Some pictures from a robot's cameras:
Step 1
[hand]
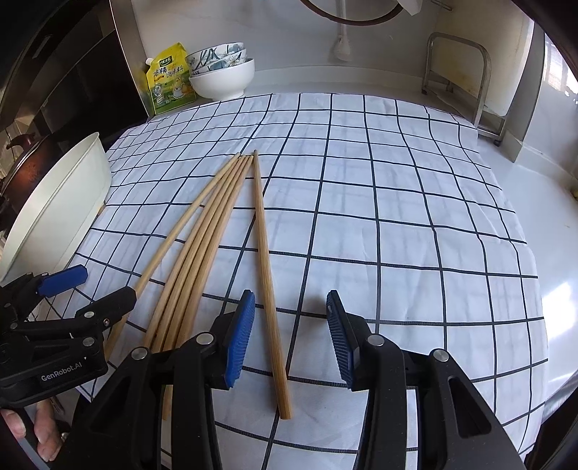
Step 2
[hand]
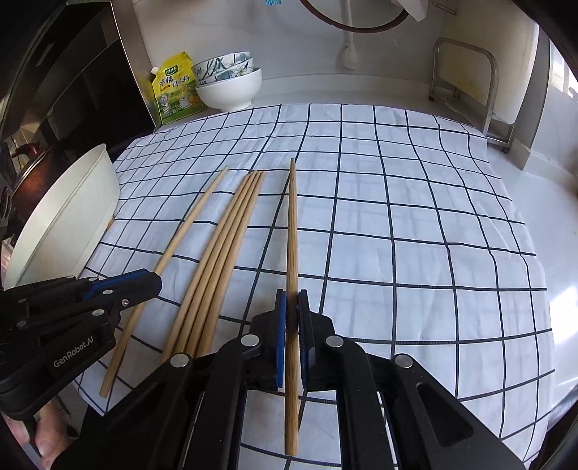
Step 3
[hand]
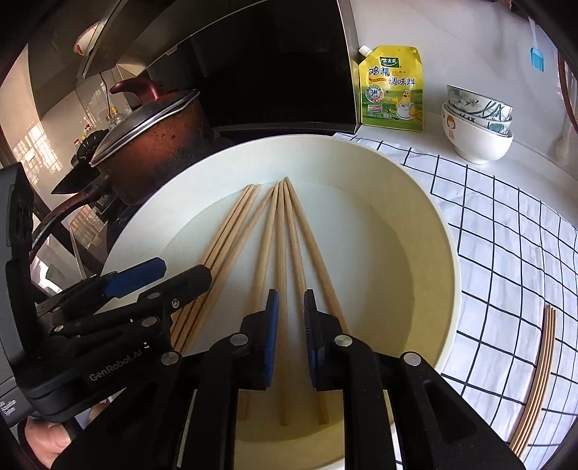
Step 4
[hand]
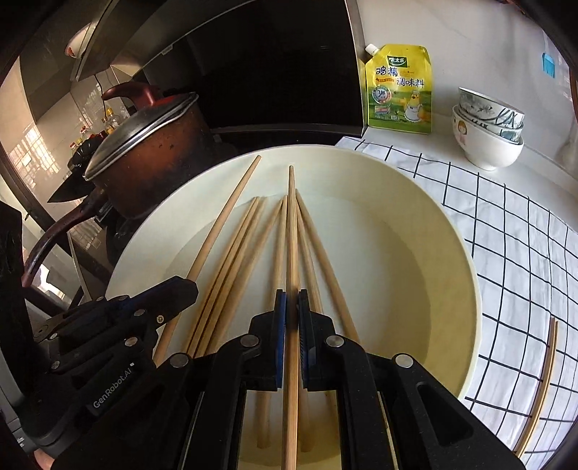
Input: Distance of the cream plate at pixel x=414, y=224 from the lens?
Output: about 156 millimetres
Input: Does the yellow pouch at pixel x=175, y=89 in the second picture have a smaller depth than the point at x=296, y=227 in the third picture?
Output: no
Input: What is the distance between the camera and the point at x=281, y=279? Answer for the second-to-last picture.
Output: about 175 millimetres
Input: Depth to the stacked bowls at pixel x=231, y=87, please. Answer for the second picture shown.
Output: about 309 millimetres
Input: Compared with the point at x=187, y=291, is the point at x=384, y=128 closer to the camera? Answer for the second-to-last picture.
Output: no
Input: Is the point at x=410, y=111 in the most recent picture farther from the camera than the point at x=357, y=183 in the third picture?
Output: yes
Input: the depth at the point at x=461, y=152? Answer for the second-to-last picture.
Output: about 260 millimetres
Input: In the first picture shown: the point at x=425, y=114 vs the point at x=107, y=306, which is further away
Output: the point at x=425, y=114
